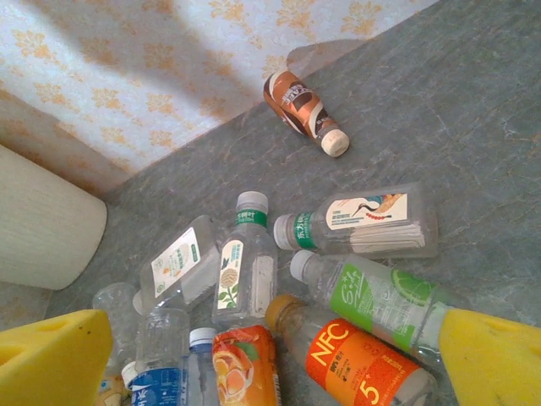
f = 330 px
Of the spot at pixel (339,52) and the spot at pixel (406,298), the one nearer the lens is the spot at pixel (406,298).
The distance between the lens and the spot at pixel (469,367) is 0.081 m.
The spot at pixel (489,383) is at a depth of 0.074 m.
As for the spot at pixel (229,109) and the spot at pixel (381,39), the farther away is the spot at pixel (229,109).
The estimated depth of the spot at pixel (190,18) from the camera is 0.469 m.
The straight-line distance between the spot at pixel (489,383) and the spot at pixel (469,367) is 0.007 m.
